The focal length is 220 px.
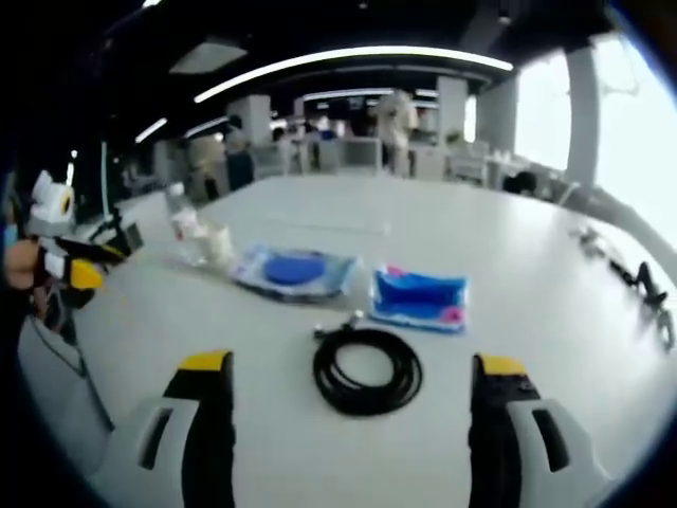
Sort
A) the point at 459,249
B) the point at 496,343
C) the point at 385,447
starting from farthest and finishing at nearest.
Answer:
the point at 459,249 > the point at 496,343 > the point at 385,447

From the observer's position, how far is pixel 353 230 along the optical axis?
51.3 cm

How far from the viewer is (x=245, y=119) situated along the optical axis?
164.32 inches

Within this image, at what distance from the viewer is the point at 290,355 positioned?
23.8 centimetres

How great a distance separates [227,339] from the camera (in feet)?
0.829

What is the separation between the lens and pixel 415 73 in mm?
3786

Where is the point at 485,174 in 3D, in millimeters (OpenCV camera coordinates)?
(1875, -1152, 2547)

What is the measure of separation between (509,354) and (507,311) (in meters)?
0.081

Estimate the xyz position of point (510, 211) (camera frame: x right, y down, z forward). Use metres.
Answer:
(0.574, -0.165, 0.640)

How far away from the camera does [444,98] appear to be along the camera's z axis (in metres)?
3.911

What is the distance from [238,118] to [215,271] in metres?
3.787

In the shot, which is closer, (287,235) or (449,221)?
(287,235)

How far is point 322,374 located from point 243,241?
389 millimetres

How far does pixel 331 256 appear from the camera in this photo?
39.3 cm

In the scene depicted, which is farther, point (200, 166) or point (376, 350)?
point (200, 166)

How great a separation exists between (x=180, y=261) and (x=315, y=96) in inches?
229.47

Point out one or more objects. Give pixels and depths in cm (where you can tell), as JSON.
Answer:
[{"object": "bottle", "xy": [184, 228], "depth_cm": 35.8}, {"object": "flat packet", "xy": [294, 272], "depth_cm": 35.2}, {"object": "small blue packet", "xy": [419, 300], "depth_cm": 29.4}, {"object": "coiled black cable", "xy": [367, 370]}]

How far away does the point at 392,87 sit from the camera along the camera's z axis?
4279 mm
